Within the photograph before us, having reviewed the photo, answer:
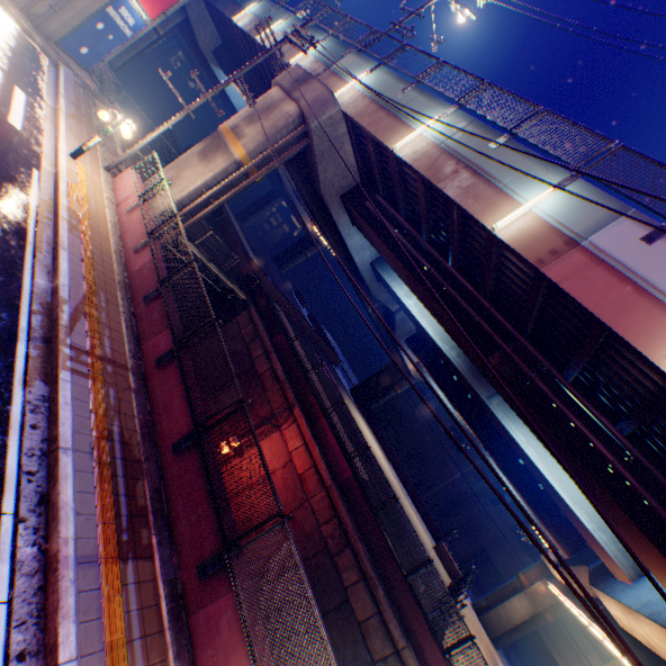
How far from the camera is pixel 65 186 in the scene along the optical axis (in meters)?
10.6

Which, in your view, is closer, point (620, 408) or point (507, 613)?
point (620, 408)

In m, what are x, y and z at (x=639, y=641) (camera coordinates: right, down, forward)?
(10.04, 10.10, 12.10)

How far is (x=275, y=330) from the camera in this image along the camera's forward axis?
21.8 m

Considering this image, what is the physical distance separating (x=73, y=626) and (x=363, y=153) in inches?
668

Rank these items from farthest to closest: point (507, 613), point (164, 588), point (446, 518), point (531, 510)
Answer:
point (446, 518) → point (507, 613) → point (531, 510) → point (164, 588)

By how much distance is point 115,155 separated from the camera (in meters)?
15.9

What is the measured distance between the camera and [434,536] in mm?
33179

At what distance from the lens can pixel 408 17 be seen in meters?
17.1

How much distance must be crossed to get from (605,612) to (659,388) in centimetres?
1415

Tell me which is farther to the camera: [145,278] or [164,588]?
[145,278]

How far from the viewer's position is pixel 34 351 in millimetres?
6499

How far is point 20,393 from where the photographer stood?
19.1 ft

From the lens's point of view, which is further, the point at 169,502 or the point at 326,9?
the point at 326,9

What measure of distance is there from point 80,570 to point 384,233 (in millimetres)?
14097

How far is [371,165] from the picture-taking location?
15.0m

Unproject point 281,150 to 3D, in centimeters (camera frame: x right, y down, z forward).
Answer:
(-216, -773, 1503)

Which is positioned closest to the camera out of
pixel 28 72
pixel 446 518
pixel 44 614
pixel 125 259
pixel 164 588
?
pixel 44 614

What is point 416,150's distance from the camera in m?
12.0

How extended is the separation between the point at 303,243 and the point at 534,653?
55.7 meters

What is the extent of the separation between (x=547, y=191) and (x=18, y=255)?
1256cm

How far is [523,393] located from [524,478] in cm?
1666

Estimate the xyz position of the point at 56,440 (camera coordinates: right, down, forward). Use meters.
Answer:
(-4.41, 1.71, 5.74)
